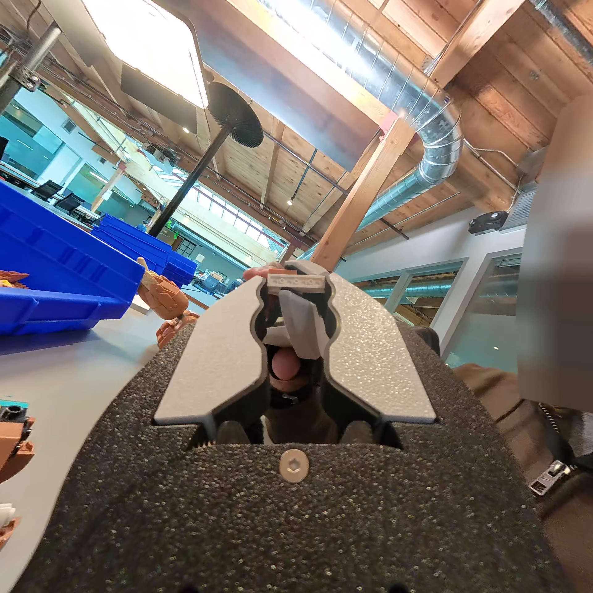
The actual distance between the grey table seen at 64,385 and the small light-grey studded plate seen at 296,282 is close to 0.22 m.
The small light-grey studded plate seen at 296,282 is at a depth of 0.13 m.
The depth of pixel 10,438 is 0.09 m.
The 3D distance between pixel 329,149 and pixel 283,73 comes to 0.70 m.
